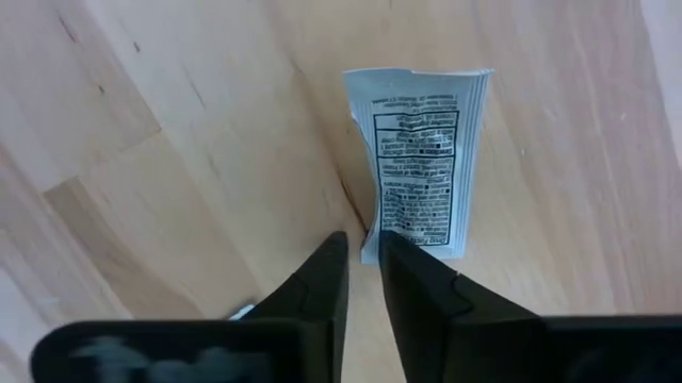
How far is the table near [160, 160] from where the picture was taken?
Roughly 9.6cm from the viewpoint.
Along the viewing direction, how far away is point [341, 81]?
I'd say 9.2cm.
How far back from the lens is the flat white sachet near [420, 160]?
The camera is 9.0cm from the flat white sachet near [420, 160].
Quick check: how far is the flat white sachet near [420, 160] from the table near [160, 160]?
About 7.1cm, straight-line.
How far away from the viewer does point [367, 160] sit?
Roughly 9.5cm.
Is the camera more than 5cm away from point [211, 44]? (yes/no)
Yes.
